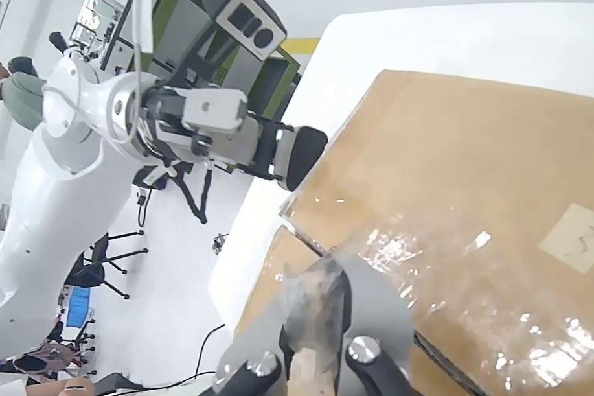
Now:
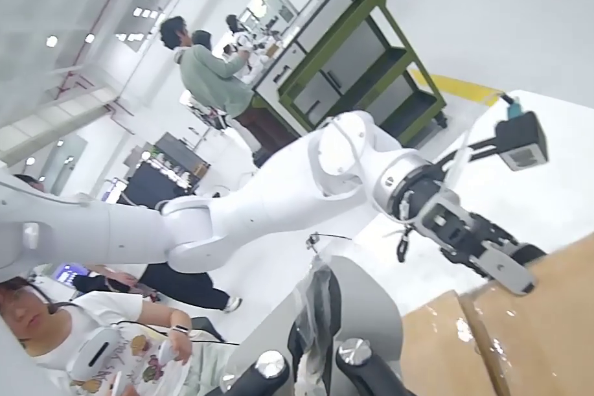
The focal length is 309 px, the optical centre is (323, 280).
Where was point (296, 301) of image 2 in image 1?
moved
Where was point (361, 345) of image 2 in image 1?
moved
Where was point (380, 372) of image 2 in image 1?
on the gripper
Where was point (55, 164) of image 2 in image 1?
out of view
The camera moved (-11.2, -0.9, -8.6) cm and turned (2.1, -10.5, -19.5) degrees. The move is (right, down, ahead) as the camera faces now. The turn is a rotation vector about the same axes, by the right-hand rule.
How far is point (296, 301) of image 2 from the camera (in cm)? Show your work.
Match in image 1: it moved, so can't triangulate
Depth ≈ 10.5 cm
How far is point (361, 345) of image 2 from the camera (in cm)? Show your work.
Match in image 1: it moved, so can't triangulate
Depth ≈ 8.5 cm
